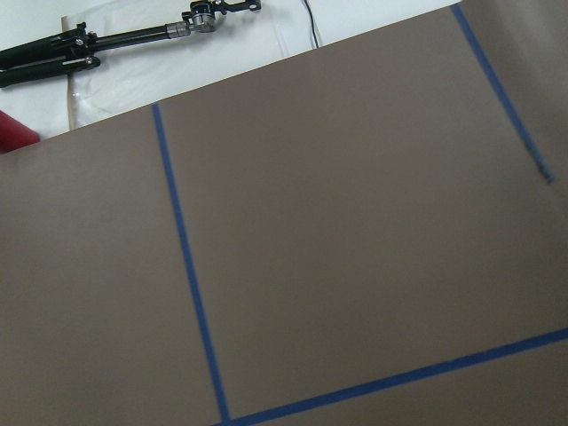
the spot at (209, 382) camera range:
43.8 cm.
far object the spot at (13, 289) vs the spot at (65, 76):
The spot at (65, 76).
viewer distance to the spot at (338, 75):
51.0 cm.
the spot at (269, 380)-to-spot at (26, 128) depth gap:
22.2 cm.
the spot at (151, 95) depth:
66.2 cm.
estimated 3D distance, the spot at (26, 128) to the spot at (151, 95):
20.3 cm.
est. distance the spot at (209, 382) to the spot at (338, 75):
38.6 cm.
